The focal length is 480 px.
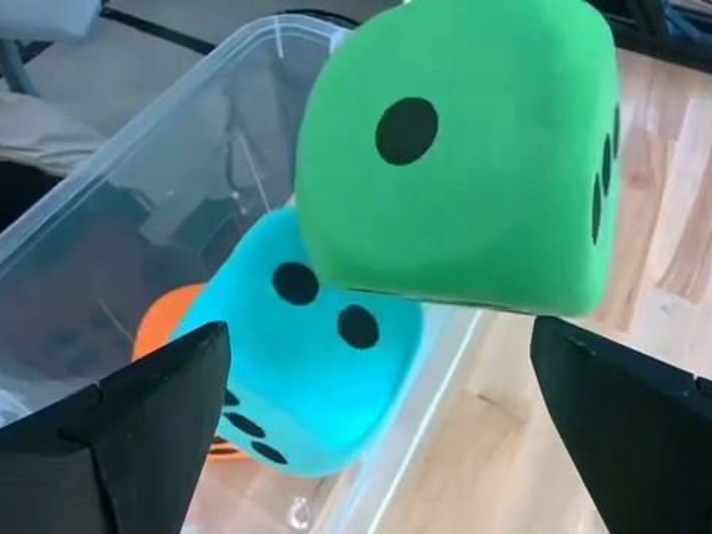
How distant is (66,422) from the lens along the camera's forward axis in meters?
0.062

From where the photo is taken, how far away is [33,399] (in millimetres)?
197

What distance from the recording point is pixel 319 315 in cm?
16.6

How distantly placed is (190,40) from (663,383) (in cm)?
209.6

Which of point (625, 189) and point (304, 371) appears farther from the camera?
point (625, 189)

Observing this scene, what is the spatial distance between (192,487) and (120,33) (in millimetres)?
2216

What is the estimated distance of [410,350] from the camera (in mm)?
182

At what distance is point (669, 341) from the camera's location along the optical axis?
0.339 metres

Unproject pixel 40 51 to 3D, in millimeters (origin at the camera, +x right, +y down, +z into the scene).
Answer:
(-1195, -819, 1785)

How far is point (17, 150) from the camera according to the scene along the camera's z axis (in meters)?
0.645

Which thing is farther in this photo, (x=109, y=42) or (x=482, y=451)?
(x=109, y=42)

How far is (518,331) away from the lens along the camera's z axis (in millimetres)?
341

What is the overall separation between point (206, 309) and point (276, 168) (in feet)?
0.693

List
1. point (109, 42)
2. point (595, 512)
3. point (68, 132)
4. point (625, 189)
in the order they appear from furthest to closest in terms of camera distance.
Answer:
point (109, 42) > point (68, 132) > point (625, 189) > point (595, 512)

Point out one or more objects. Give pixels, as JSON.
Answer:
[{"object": "clear plastic bin", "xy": [83, 172]}]

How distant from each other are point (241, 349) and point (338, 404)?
37 millimetres

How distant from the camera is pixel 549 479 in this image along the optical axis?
292 millimetres

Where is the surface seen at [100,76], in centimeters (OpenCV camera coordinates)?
(-93.3, -69.5, 172.7)
